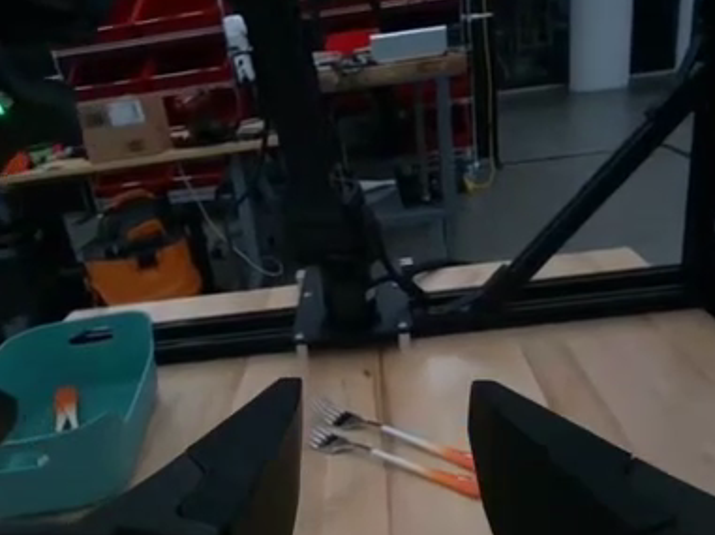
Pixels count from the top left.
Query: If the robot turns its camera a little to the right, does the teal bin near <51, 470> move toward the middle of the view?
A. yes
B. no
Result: B
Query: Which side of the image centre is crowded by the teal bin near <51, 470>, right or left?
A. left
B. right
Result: A
